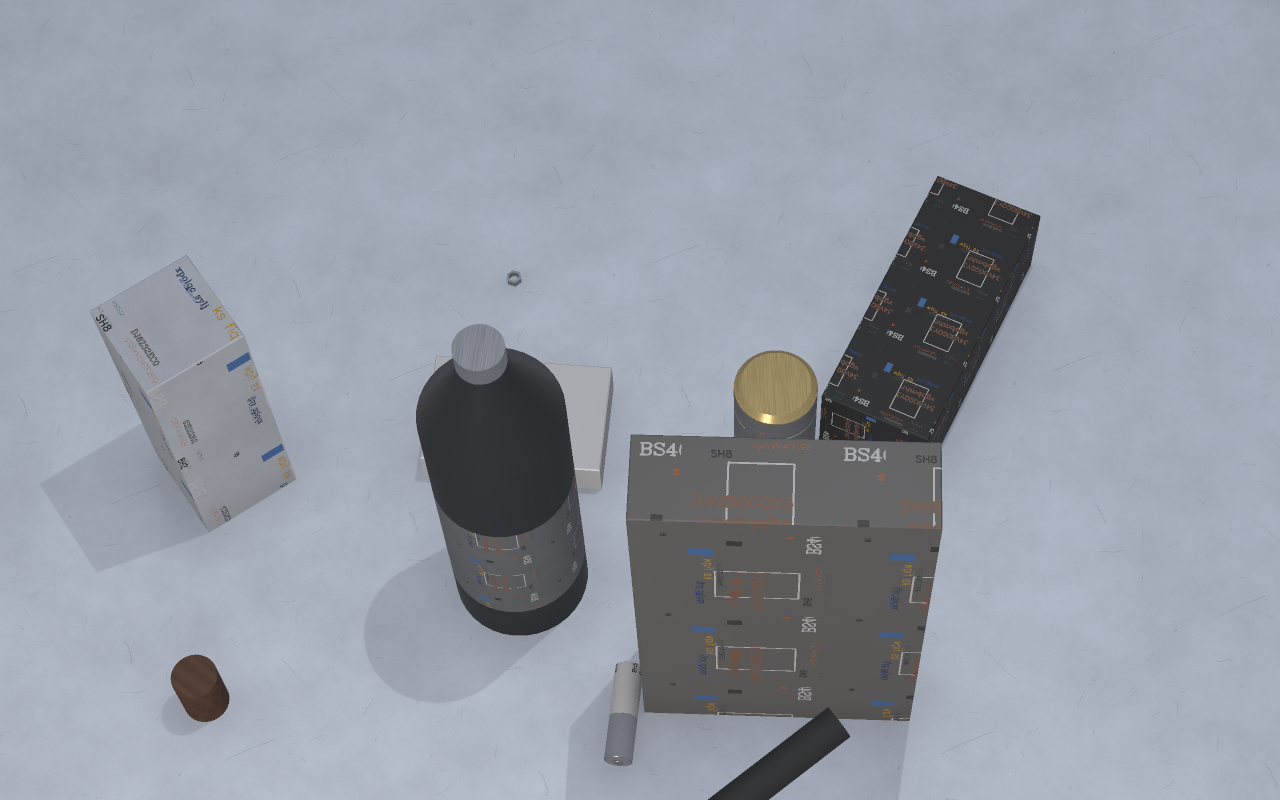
The distance from the camera to the spot at pixel 14,87 exceeds that to the spot at pixel 209,671 by 0.27 meters.
Going straight from the spot at pixel 89,179 to the box at 931,319 covers 0.63 meters.
The camera depth at the box at 931,319 is 1.64 meters.
The estimated depth of the battery at 623,714 from the camera is 1.57 meters.
The camera sees the spot at pixel 254,489 at a depth of 1.65 meters.
Checking the spot at pixel 879,634 against the spot at pixel 89,179, the farther from the camera turns out to be the spot at pixel 89,179.
The estimated depth of the spot at pixel 857,343 from the camera is 1.64 meters.
